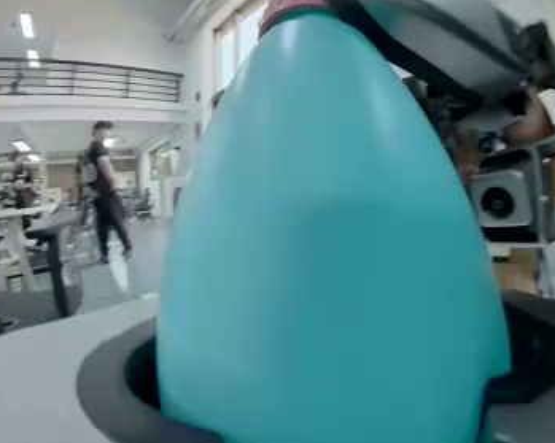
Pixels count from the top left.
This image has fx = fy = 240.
Depth-wise, of the spot at pixel <539, 11> and the spot at pixel <142, 35>, the nearer is the spot at pixel <539, 11>.
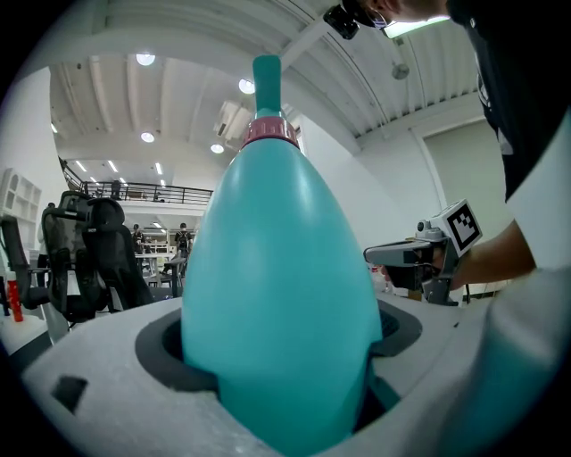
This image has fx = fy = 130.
Depth-wise, of the spot at pixel <179, 155> and the spot at pixel <368, 245>, the nearer is the spot at pixel <368, 245>.
